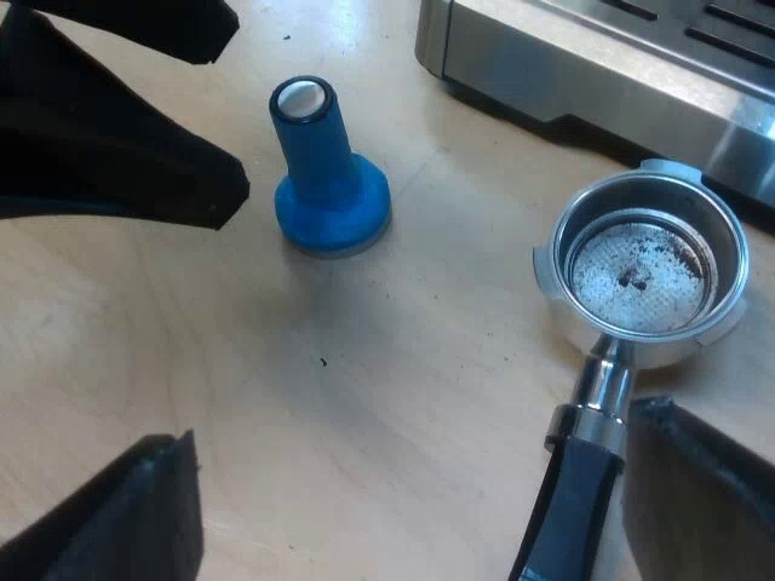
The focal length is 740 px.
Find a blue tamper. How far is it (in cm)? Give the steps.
Location: (332, 199)
Edges: (326, 81), (335, 254)
Apparent size = √((335 - 326)² + (254 - 81)²) = 173 px
True size ≈ 7.3 cm
Depth = focal length · true size / apparent size = 740 · 7.3 / 173 = 31.2 cm
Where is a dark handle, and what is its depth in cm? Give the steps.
Location: (558, 550)
Edges: (534, 506), (601, 529)
Apparent size = √((601 - 534)² + (529 - 506)²) = 71 px
True size ≈ 2.1 cm
Depth = focal length · true size / apparent size = 740 · 2.1 / 71 = 21.9 cm
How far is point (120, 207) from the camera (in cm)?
20.0
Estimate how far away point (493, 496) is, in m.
0.263
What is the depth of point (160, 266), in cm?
32.6
